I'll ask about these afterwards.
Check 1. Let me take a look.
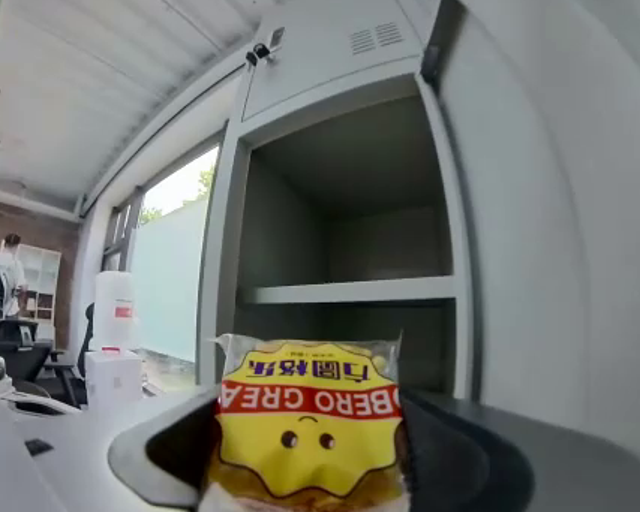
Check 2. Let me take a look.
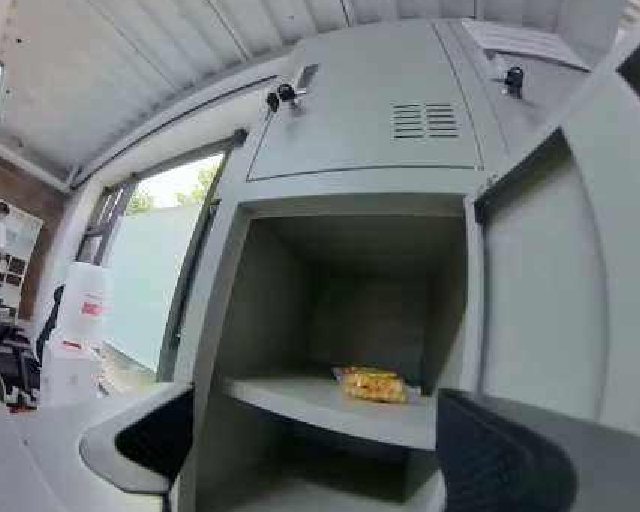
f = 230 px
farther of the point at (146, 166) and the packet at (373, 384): The point at (146, 166)
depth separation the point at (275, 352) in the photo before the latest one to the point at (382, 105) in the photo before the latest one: 15.3 cm
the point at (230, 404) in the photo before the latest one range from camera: 6.8 cm
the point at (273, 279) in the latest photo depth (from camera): 33.9 cm
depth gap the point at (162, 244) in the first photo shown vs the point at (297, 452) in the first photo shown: 170.3 cm
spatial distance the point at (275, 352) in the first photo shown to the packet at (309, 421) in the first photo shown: 3.1 cm
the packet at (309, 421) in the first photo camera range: 6.5 cm
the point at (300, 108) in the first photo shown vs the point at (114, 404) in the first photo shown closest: The point at (300, 108) in the first photo shown
